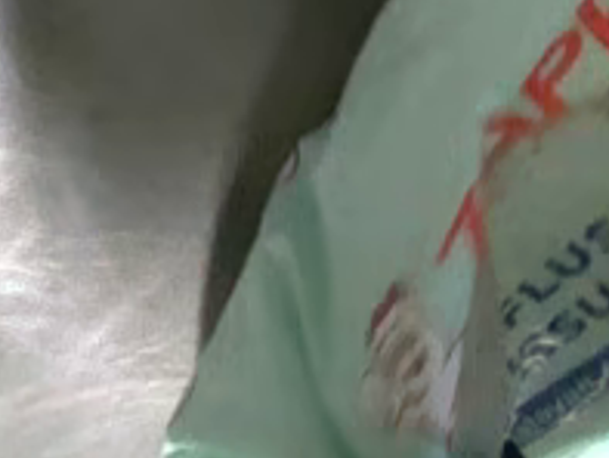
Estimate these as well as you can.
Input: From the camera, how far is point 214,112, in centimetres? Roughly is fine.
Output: 11 centimeters
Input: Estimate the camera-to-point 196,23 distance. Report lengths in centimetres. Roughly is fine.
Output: 10 centimeters
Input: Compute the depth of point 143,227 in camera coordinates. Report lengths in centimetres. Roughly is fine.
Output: 11 centimeters
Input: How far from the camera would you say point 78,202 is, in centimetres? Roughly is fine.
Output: 11 centimeters
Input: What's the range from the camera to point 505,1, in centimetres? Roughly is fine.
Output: 10 centimeters
